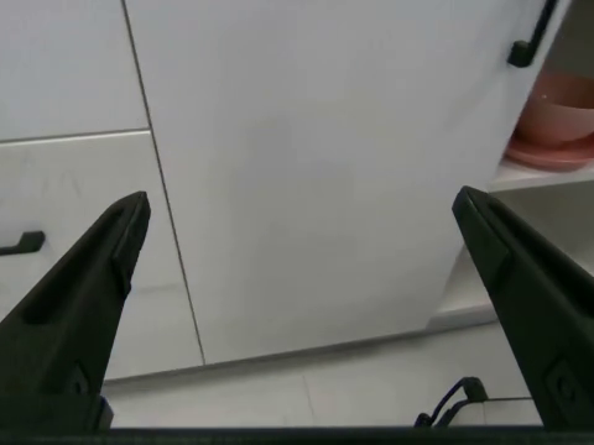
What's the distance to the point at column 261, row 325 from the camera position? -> That's 0.597 m.
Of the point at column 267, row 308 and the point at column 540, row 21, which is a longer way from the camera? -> The point at column 267, row 308 is further.
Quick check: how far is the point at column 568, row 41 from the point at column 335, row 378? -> approx 0.786 m
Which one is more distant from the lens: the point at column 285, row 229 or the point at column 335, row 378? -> The point at column 335, row 378 is further away.
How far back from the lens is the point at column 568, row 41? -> That's 0.808 m.
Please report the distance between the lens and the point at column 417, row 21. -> About 0.355 m from the camera.
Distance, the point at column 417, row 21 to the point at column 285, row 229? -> My estimate is 0.250 m.
